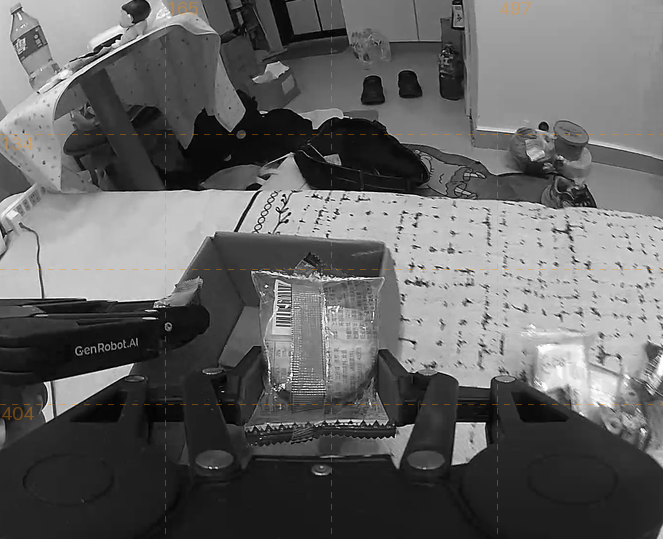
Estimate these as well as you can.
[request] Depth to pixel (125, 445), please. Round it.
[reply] About 5 cm.
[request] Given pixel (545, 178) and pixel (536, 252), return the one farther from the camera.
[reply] Pixel (545, 178).
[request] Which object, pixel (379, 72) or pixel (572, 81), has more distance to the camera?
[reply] Pixel (379, 72).
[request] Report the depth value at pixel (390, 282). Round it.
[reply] About 26 cm.
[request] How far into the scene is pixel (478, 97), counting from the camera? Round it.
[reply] About 113 cm.
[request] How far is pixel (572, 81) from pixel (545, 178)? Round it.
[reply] About 39 cm.
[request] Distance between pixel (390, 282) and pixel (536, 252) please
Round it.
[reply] About 20 cm.
